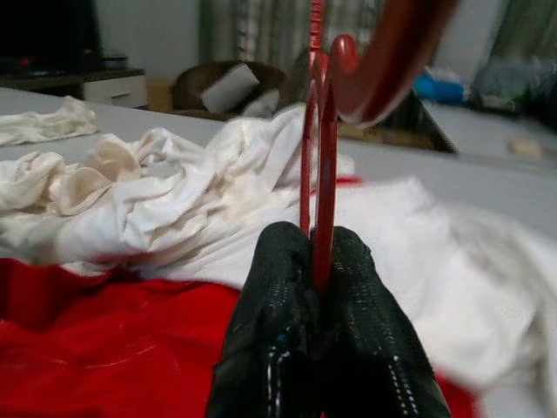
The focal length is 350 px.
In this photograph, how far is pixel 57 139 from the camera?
0.620 meters

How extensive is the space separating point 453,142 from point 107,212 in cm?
80.7

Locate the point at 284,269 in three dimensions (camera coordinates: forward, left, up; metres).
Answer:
(0.069, -0.001, -0.012)

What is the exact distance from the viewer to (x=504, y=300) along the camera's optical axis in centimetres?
27.1

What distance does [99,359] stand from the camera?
20.6 centimetres

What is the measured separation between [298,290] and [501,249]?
0.997 ft

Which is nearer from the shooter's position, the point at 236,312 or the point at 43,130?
the point at 236,312

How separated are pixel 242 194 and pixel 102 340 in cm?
17.8

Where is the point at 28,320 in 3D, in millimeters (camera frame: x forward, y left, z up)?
(222, 156, -71)

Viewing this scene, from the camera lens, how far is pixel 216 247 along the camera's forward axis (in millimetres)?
271

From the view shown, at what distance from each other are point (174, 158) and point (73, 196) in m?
0.097

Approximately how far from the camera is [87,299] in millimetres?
248

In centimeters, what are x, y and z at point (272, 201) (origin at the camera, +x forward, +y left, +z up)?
(36.7, 0.5, 0.5)

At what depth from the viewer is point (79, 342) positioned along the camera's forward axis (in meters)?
0.214

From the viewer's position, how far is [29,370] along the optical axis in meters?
0.198

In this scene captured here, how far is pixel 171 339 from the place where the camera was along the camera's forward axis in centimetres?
21.4

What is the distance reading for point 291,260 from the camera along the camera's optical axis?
72 mm

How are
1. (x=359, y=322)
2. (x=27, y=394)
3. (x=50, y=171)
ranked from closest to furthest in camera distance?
1. (x=359, y=322)
2. (x=27, y=394)
3. (x=50, y=171)

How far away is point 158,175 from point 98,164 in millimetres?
61

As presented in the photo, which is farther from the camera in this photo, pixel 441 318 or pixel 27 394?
pixel 441 318

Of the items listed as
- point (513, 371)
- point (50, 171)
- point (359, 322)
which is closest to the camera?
point (359, 322)

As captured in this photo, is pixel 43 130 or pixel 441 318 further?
pixel 43 130

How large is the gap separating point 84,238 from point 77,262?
0.020 meters
